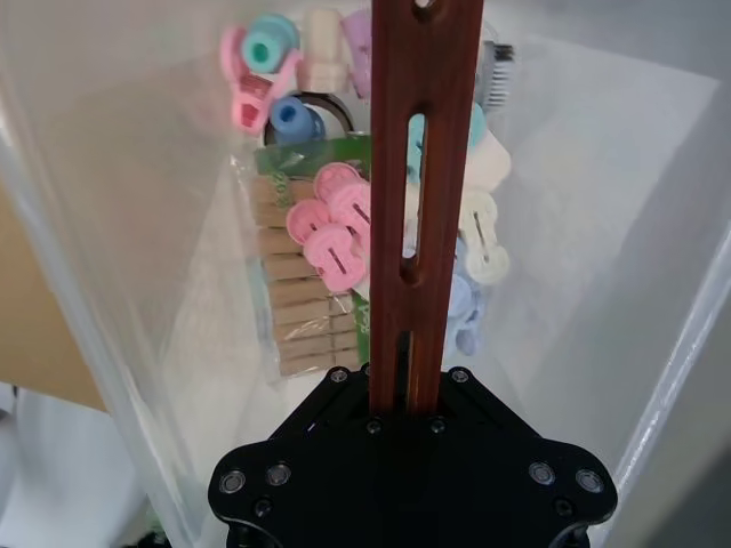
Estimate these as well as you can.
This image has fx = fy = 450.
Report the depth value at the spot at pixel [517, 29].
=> It's roughly 29.0 centimetres from the lens.
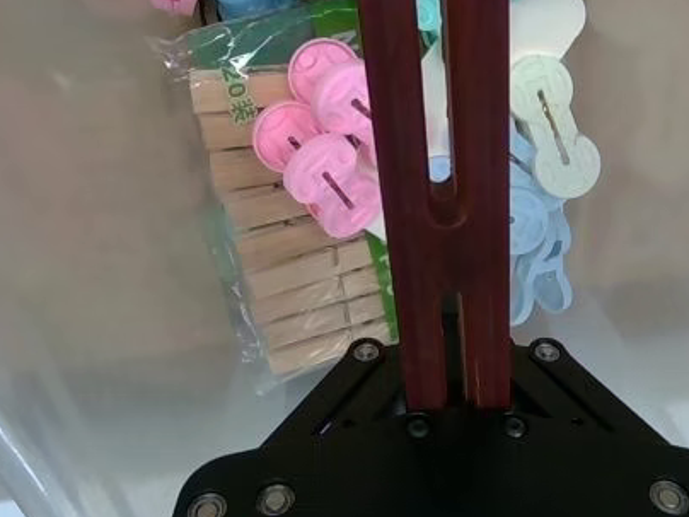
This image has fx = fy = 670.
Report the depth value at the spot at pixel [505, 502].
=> It's roughly 10.9 centimetres from the lens.
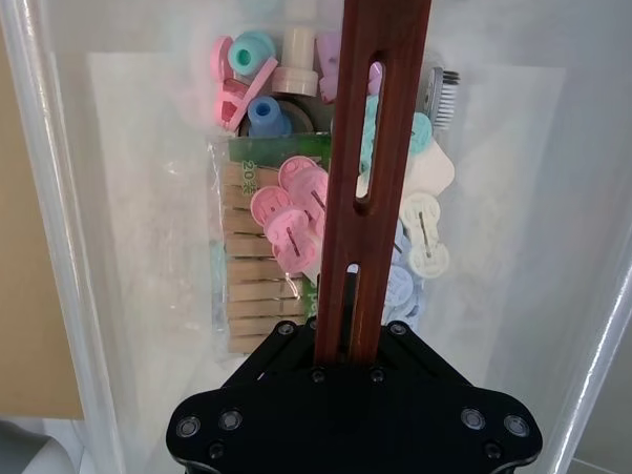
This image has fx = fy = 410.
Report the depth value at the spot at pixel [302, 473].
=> It's roughly 9.5 centimetres from the lens.
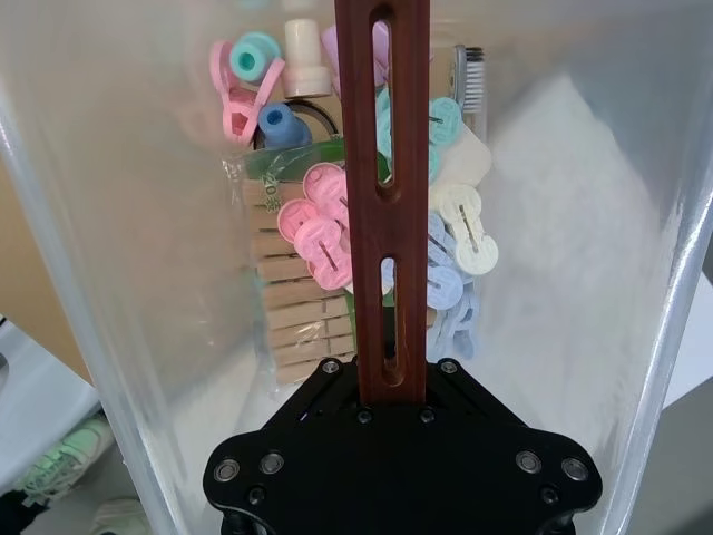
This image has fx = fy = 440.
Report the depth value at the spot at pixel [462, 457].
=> It's roughly 10.9 centimetres from the lens.
